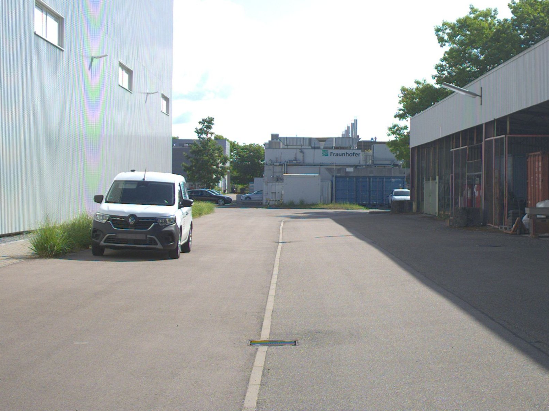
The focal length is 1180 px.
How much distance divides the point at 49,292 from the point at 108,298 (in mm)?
924

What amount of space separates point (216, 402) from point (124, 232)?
15338 millimetres

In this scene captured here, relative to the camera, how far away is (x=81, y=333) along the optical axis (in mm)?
12231

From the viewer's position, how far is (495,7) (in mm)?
78614

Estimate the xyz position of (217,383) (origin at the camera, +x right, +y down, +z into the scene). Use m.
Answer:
(-0.45, 1.41, 9.37)

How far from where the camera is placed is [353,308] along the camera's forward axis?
601 inches

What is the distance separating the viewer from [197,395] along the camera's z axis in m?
8.96

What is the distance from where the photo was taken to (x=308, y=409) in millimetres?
8411

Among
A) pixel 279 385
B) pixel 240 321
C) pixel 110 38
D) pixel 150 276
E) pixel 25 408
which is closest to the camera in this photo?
pixel 25 408

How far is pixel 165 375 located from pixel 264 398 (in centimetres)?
121

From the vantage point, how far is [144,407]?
831 centimetres

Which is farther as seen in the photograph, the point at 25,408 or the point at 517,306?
the point at 517,306

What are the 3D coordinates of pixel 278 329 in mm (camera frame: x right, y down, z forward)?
(50, 1401, 13332)

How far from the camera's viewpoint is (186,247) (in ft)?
79.7

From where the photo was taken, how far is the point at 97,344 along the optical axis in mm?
11565

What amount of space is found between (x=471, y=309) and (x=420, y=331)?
6.69 feet

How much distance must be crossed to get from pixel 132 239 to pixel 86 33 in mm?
16506

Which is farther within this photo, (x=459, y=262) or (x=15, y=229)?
(x=15, y=229)

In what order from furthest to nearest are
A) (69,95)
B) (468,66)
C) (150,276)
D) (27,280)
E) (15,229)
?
(468,66)
(69,95)
(15,229)
(150,276)
(27,280)

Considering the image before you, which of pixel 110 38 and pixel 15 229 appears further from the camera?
pixel 110 38

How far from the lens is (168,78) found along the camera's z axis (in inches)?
2490

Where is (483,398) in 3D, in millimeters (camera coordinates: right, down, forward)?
(1524, 1397, 8546)

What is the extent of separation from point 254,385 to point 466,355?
2.27 metres
